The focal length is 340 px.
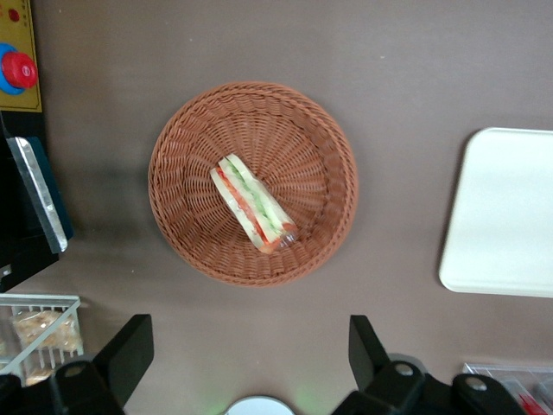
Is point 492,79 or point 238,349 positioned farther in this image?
point 238,349

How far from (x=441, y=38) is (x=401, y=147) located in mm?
153

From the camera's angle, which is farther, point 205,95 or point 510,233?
point 510,233

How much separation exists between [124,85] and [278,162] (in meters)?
0.250

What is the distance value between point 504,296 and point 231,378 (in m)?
0.508

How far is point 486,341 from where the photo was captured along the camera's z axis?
0.593 m

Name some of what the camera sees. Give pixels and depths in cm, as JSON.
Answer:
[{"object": "cream tray", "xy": [505, 212], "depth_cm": 52.1}, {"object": "sandwich", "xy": [253, 204], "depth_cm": 43.3}, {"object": "round reddish-brown wicker basket", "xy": [186, 130], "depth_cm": 46.3}]

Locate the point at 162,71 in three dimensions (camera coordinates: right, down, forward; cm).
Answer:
(-16.7, -20.1, 47.6)

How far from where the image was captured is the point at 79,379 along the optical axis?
0.099m

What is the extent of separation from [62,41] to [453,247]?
2.166 feet

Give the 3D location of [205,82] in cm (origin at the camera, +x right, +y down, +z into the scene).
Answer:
(-10.6, -18.6, 48.0)

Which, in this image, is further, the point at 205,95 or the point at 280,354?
the point at 280,354

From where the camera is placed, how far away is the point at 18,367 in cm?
57.9

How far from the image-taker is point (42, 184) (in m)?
0.420

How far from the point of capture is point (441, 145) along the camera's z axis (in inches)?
19.54

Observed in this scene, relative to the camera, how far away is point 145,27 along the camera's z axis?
0.460m

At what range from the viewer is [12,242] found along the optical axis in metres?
0.436

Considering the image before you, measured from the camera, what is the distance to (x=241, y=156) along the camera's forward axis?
1.613 feet
